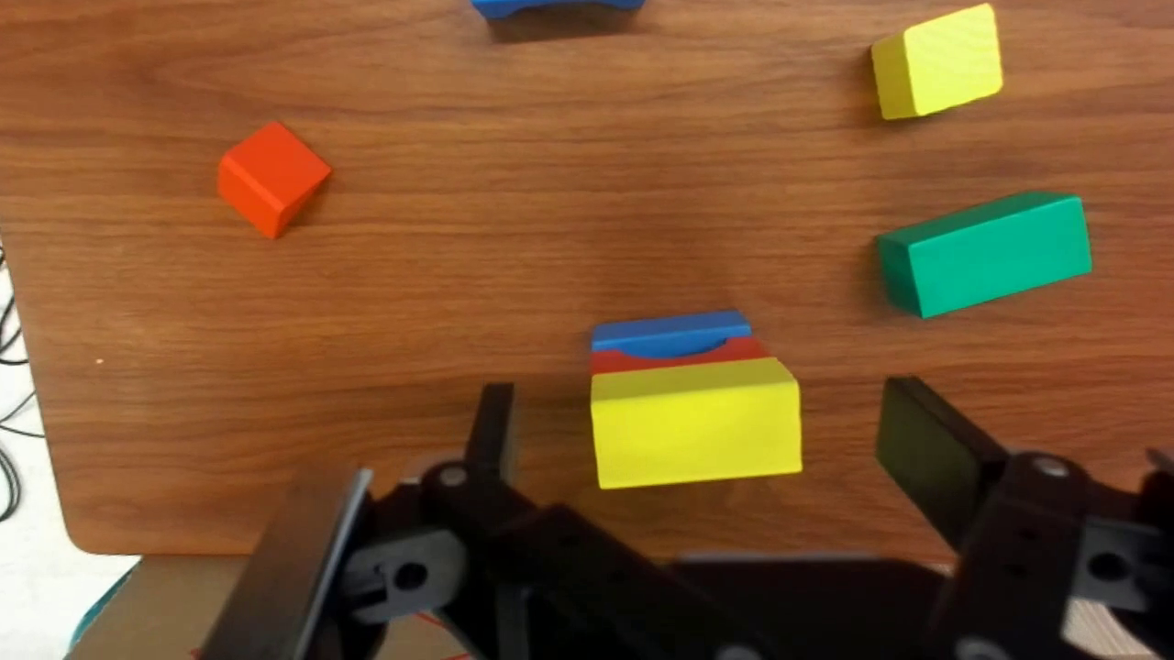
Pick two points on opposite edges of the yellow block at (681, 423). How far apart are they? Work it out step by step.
Actual size ≈ 5.8 cm
Edge pixels: (593, 432), (798, 413)
Size in pixels = √((798 - 593)² + (432 - 413)²) = 206 px
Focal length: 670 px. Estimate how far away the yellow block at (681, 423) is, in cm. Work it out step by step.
Distance = focal length · actual size / size in pixels = 670 · 5.8 / 206 = 18.9 cm
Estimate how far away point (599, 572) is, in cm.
8.4
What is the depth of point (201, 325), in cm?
29.1
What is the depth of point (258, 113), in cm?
26.6
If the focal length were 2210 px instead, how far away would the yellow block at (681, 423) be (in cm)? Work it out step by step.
Distance = focal length · actual size / size in pixels = 2210 · 5.8 / 206 = 62.2 cm
